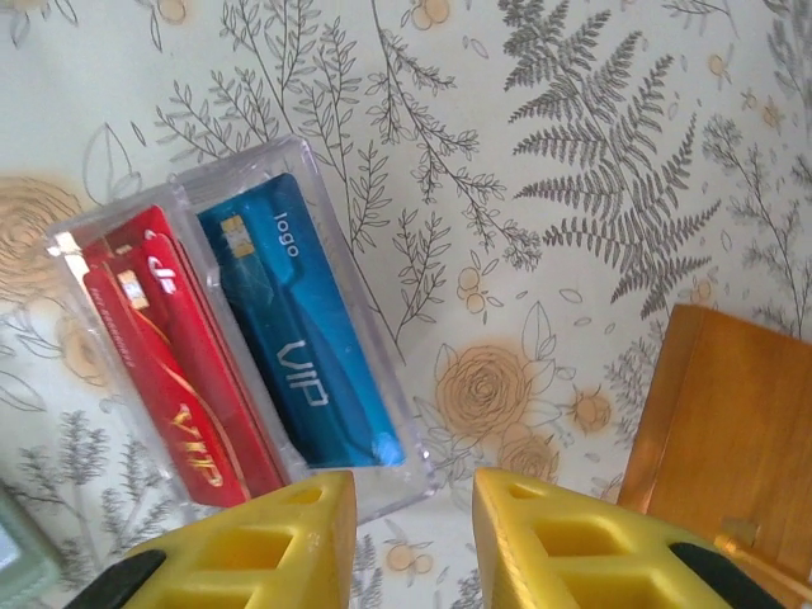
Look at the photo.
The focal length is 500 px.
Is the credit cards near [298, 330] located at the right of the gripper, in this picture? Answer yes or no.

No

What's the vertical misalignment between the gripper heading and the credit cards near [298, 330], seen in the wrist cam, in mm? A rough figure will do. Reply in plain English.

Moving 7mm up aligns it.

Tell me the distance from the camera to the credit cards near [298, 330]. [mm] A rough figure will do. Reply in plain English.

Roughly 138mm.

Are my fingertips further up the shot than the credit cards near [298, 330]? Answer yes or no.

No.

